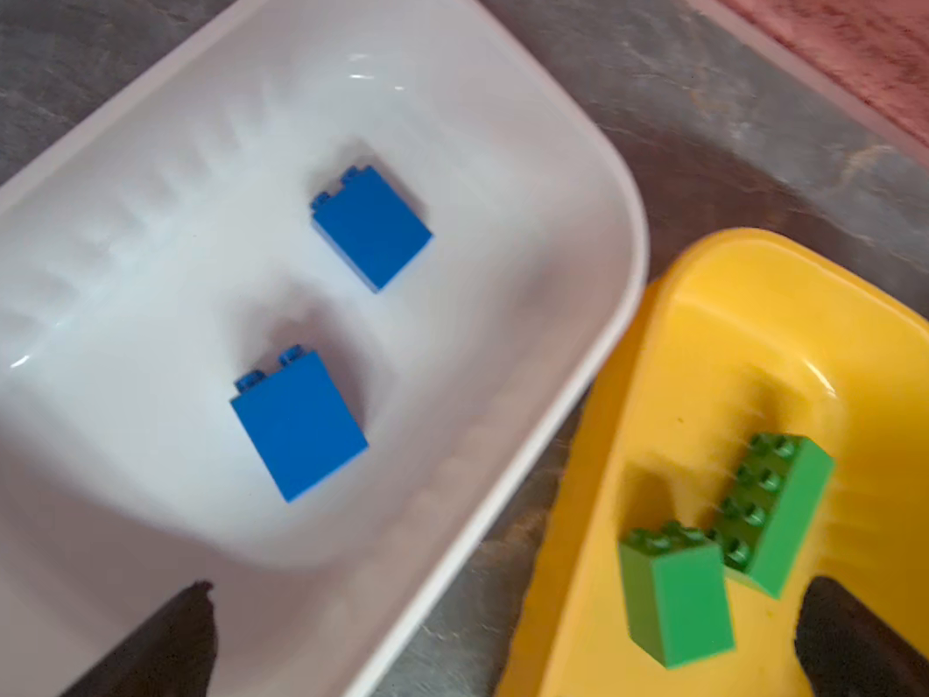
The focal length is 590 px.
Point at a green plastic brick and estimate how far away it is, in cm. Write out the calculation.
Pixel: (668, 560)
Endpoints: (626, 602), (724, 587)
Apparent span = √((724 − 626)² + (602 − 587)²) = 99 px
Actual span ≈ 4.0 cm
Depth = focal length × actual span / apparent span = 590 × 4.0 / 99 = 23.8 cm
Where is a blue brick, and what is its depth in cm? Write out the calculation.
Pixel: (370, 225)
Endpoints: (339, 190), (405, 265)
Apparent span = √((405 − 339)² + (265 − 190)²) = 100 px
Actual span ≈ 3.8 cm
Depth = focal length × actual span / apparent span = 590 × 3.8 / 100 = 22.4 cm
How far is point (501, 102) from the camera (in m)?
0.237
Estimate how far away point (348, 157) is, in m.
0.256
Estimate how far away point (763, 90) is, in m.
0.338
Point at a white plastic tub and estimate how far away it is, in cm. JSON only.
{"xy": [3, 469], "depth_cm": 20.2}
